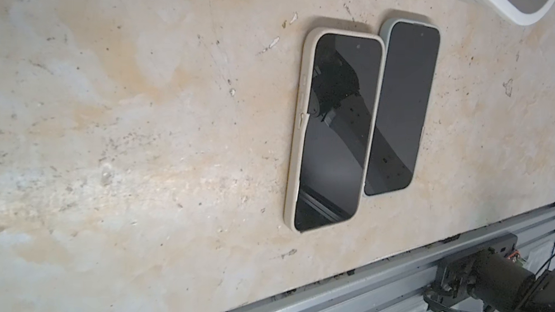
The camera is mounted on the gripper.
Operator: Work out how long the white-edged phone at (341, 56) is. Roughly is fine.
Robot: 0.15 metres
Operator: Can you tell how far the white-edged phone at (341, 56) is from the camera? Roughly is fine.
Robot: 0.27 metres
